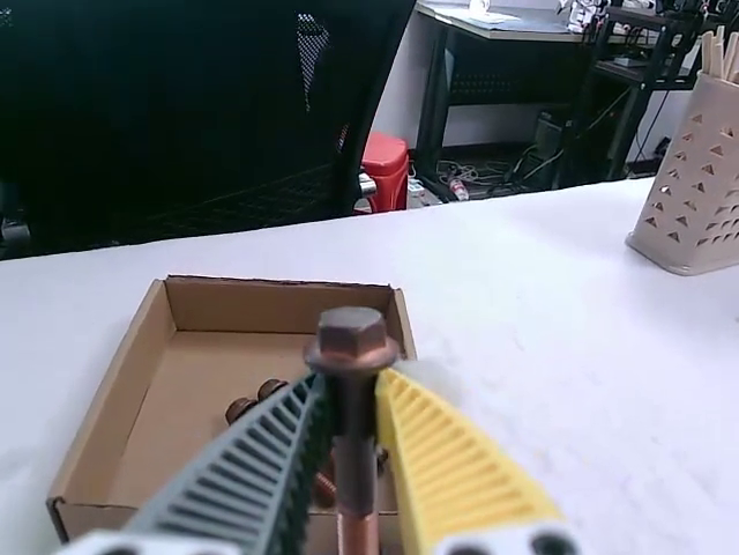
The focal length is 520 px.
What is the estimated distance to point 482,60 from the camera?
216.1 cm

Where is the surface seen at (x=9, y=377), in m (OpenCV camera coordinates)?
(-0.210, 0.058, 0.305)

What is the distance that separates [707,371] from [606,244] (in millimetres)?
170

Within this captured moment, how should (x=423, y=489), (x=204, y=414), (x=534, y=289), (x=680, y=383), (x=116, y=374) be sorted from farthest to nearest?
(x=534, y=289), (x=680, y=383), (x=204, y=414), (x=116, y=374), (x=423, y=489)

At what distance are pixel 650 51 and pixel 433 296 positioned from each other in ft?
5.82

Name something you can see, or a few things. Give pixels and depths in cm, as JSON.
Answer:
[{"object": "copper hex-head bolt", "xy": [350, 340], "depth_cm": 10.5}]

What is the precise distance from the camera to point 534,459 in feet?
0.94

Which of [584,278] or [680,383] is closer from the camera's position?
[680,383]

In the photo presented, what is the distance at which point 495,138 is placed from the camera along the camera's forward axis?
2.58 metres

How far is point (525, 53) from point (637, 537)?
227.6cm

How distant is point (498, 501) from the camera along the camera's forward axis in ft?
0.26

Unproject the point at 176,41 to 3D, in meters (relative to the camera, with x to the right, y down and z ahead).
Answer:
(-0.200, -0.246, 0.542)

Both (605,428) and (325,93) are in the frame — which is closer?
(605,428)

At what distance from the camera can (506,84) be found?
225.9 centimetres

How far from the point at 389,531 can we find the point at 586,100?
214.6 centimetres

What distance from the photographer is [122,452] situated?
0.26 meters

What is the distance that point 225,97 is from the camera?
61.4 centimetres

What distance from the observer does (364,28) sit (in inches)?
24.26
